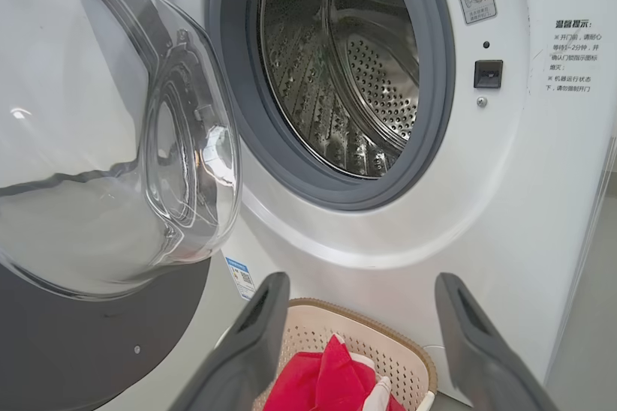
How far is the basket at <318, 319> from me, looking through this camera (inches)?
It's roughly 23.7 in from the lens.
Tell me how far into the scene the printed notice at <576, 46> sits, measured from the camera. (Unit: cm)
Close to 25.4 cm.
